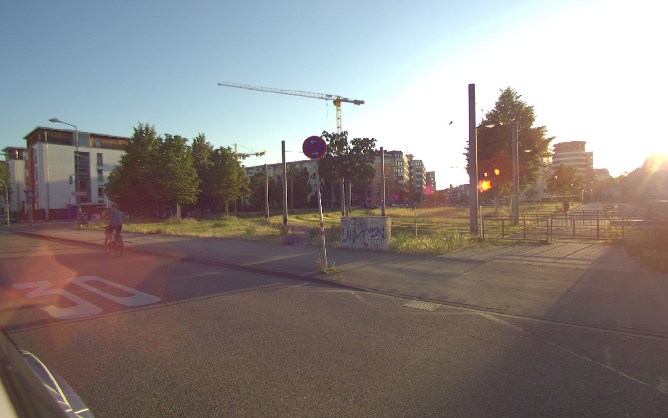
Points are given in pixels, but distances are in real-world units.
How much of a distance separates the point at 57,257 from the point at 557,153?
32.7 meters

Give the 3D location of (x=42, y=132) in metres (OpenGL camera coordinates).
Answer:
(-46.93, 11.94, -56.83)

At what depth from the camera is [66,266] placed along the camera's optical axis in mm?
9705

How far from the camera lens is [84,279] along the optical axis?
25.2 ft

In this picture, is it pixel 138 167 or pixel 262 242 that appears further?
pixel 138 167

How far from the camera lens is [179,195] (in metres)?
32.7

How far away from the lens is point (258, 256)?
1036 centimetres

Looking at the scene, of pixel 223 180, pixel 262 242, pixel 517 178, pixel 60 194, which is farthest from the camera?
pixel 60 194

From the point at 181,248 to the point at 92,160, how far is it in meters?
61.5

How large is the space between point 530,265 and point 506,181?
22.0 metres

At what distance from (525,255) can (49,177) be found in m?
70.3

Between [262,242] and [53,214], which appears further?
[53,214]

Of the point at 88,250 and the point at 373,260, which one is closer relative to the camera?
the point at 373,260

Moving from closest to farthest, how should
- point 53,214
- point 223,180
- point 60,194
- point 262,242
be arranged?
point 262,242 < point 223,180 < point 53,214 < point 60,194

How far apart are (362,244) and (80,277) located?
24.4 feet

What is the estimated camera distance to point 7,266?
9874 mm

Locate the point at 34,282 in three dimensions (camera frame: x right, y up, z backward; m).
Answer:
(-6.28, -1.55, -7.40)

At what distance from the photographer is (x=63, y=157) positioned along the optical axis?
5856 cm

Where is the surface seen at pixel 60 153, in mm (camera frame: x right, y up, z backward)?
(-44947, 8794, -58195)

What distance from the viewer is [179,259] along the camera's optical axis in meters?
11.0

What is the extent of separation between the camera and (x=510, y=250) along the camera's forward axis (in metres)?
9.80

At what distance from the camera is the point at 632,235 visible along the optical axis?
13771 millimetres

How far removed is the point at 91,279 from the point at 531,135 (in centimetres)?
2931
